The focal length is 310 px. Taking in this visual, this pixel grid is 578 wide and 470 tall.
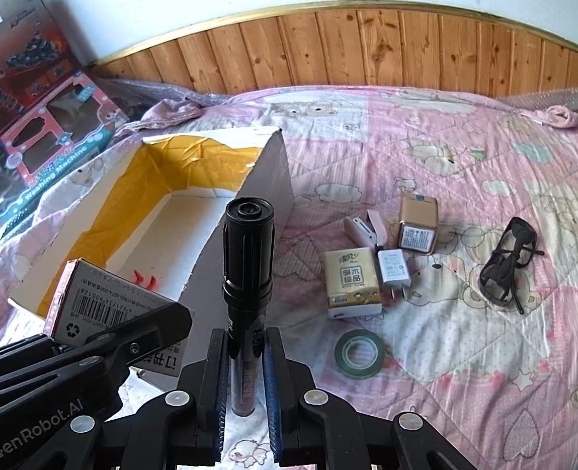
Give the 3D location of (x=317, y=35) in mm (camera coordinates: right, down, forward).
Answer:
(83, -462, 612)

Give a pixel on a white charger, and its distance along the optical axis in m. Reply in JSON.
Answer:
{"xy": [394, 269], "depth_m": 0.319}

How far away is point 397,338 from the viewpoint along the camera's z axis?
28.3cm

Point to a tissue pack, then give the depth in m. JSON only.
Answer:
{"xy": [351, 284], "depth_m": 0.306}

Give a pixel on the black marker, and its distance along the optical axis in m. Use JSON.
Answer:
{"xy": [246, 266], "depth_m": 0.088}

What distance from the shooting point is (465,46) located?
1.730 feet

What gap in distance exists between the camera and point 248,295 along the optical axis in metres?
0.094

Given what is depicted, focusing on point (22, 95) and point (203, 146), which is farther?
point (22, 95)

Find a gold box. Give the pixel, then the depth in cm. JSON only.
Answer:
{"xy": [417, 225], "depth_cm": 32.6}

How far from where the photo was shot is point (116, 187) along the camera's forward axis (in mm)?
389

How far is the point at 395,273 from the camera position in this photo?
0.315 m

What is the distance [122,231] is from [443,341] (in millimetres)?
437

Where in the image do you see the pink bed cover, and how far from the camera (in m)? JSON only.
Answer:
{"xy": [497, 352], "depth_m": 0.247}

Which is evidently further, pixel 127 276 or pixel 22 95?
pixel 22 95

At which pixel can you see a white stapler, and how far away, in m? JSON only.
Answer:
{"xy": [366, 230], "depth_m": 0.367}

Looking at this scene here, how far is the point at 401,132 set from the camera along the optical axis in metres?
0.541

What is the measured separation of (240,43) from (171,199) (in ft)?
1.498

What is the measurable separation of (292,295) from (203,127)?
20.43 inches

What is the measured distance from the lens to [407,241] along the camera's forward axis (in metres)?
0.347

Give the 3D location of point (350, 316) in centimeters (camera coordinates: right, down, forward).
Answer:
(6.4, 8.1, 30.4)

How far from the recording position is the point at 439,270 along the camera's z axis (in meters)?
0.329

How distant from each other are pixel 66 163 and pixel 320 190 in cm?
62.7
